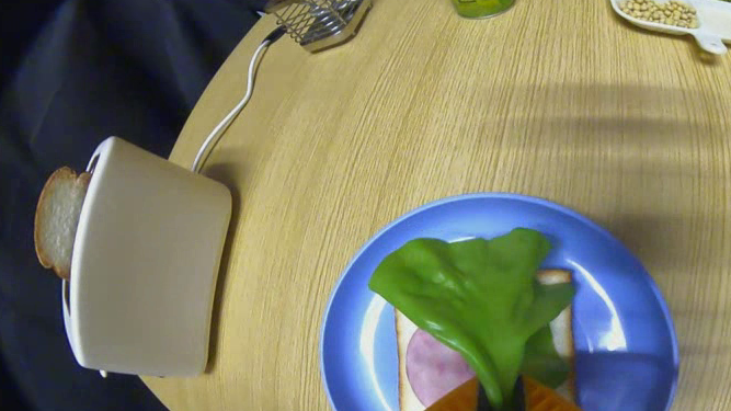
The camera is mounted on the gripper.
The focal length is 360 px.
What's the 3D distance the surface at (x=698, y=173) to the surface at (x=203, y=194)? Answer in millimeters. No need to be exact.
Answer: 415mm
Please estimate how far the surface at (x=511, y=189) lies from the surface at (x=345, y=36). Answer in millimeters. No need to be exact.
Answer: 301mm
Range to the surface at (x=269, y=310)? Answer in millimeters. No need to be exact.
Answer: 304mm
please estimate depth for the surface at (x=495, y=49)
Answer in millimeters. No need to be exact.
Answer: 275mm
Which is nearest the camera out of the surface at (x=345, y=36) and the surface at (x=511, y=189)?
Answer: the surface at (x=511, y=189)
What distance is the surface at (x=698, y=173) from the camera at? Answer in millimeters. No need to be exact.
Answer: 151mm
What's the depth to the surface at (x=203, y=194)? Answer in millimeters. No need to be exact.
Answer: 341mm
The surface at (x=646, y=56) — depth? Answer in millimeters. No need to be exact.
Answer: 197mm
